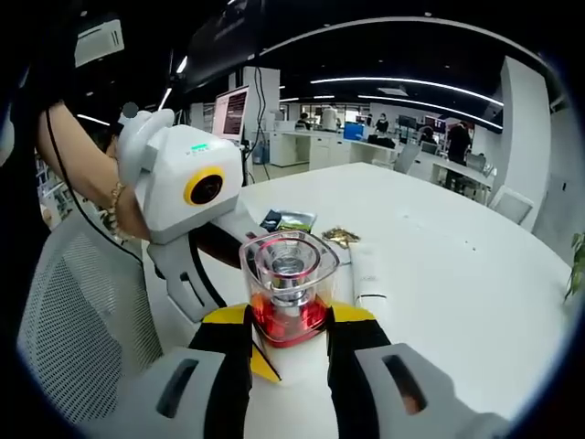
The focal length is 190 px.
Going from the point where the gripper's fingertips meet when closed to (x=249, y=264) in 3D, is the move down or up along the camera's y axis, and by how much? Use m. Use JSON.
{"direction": "up", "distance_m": 0.034}

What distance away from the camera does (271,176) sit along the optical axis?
3.242 metres

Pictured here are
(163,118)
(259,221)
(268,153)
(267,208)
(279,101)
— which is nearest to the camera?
(163,118)

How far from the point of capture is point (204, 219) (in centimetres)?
12.8

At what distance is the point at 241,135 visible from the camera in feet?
2.111

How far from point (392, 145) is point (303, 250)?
2635 millimetres

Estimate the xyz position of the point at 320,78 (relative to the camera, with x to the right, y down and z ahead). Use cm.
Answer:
(86.2, -402.2, 436.7)

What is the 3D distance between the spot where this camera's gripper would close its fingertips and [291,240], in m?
0.056

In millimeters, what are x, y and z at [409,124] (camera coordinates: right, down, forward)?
(3402, -2718, 4271)

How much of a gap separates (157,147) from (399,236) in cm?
45.7

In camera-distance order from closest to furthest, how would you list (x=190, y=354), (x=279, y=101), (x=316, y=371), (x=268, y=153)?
(x=190, y=354) → (x=316, y=371) → (x=268, y=153) → (x=279, y=101)

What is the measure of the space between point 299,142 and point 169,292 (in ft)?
13.256

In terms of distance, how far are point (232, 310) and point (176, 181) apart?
2.95 inches

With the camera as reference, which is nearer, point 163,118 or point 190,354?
point 190,354

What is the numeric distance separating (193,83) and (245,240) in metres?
0.928

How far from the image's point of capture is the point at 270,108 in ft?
14.018

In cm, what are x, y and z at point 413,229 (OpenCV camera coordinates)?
(31.4, 2.3, 41.9)

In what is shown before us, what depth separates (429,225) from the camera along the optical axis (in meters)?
0.434

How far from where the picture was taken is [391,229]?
0.422 metres

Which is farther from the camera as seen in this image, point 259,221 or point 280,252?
point 259,221

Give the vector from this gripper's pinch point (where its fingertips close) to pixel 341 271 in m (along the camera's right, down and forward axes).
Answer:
(0.074, 0.030, 0.177)

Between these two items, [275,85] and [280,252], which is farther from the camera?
[275,85]

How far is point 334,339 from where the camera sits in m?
0.069

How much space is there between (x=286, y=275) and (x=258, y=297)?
0.076ft

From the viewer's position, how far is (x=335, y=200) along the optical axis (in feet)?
1.855

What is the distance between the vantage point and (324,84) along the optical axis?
4.793 meters

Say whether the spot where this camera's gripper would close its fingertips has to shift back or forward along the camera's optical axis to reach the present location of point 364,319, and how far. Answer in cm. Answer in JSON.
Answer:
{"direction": "back", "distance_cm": 4.7}
